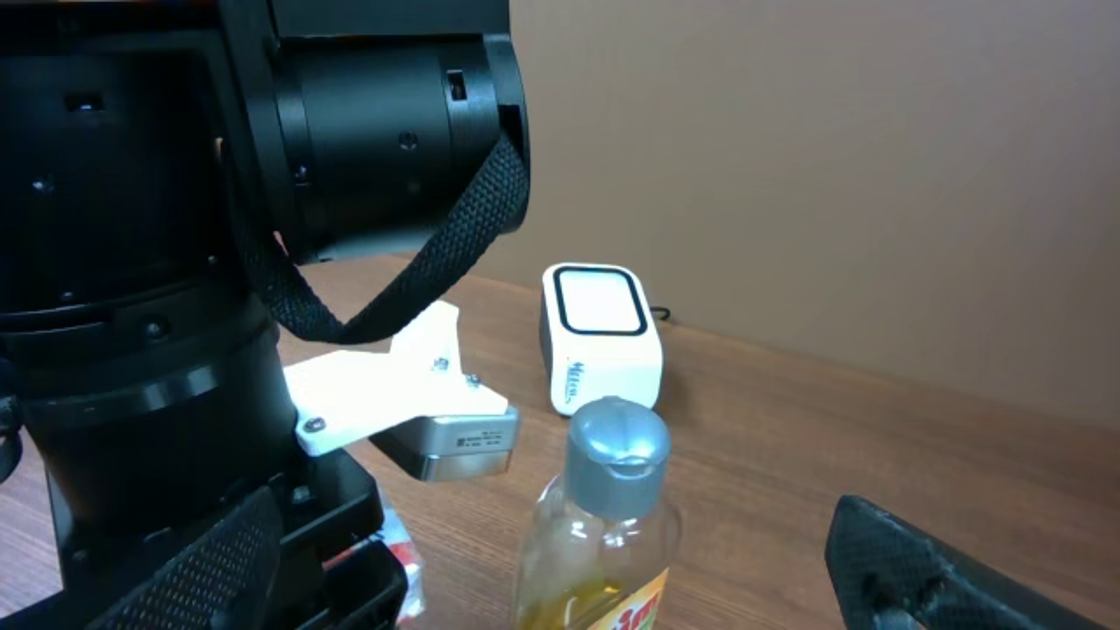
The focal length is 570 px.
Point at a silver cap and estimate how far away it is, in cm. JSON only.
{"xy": [620, 443], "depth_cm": 16.7}
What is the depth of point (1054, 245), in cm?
48.7
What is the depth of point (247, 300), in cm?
14.0
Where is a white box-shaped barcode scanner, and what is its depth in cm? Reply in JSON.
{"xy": [601, 343], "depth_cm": 44.5}
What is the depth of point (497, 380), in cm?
49.4
